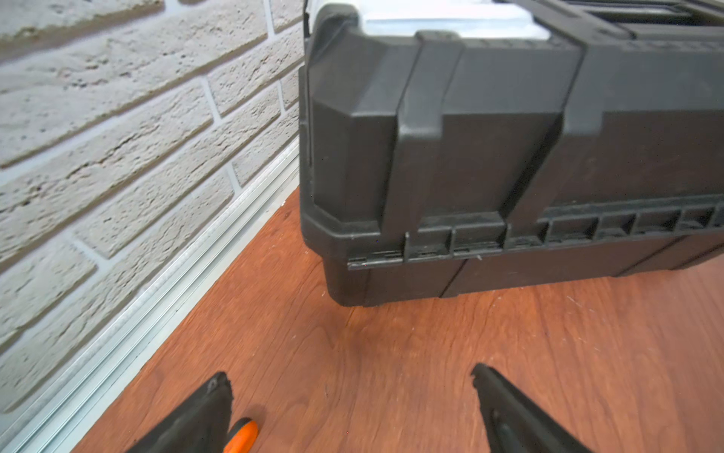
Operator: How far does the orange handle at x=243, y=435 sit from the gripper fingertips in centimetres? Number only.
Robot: 12.0
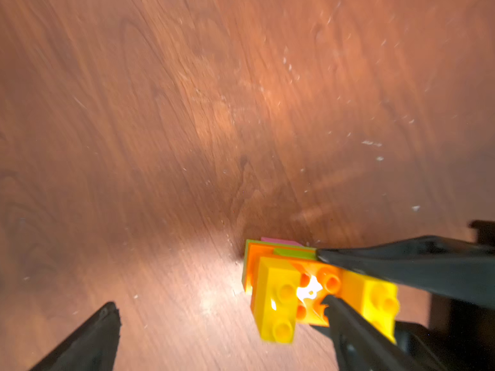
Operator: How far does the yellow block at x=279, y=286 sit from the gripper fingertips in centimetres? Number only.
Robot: 3.2
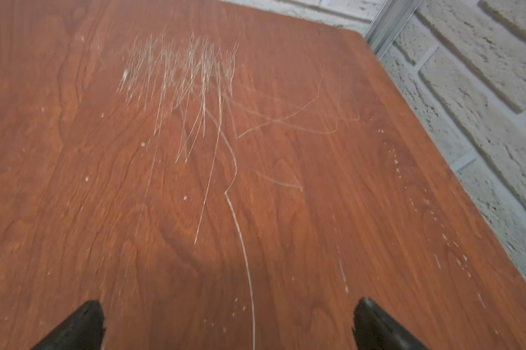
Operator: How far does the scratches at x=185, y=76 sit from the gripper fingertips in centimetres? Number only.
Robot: 21.5
